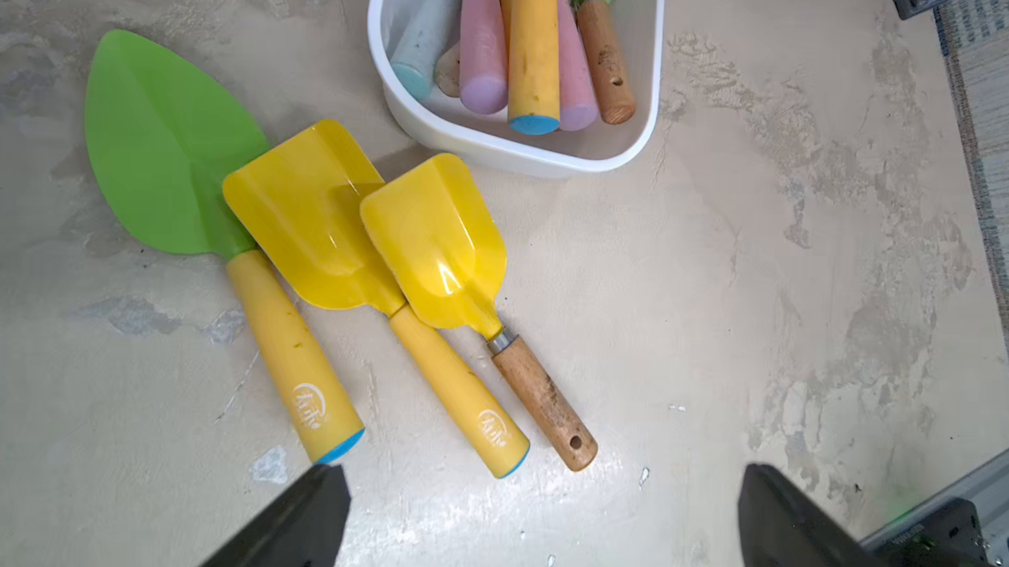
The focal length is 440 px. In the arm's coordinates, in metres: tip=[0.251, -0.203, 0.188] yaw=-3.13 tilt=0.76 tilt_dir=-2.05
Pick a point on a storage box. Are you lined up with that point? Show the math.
Storage box: pixel (522, 158)
Spot straight below the gripper: (422, 388)
Offset right in the image ~ 0.038 m
Offset up in the image ~ 0.115 m
Image right, in the arm's axes = (cos(yaw), sin(yaw)) = (cos(-3.13), sin(-3.13)) = (-1.000, -0.012)
Image up, in the arm's axes = (-sin(yaw), cos(yaw)) = (0.012, -1.000)
Move = offset right * image right + offset up * image up = 0.038 * (-1.000, -0.012) + 0.115 * (0.012, -1.000) = (-0.037, -0.115) m
New position = tip + move = (0.251, -0.203) + (-0.037, -0.115) = (0.214, -0.318) m
Distance to move = sqrt((-0.037)**2 + (-0.115)**2) = 0.121 m
Lined up (within 0.02 m)? 0.121 >= 0.02, so no
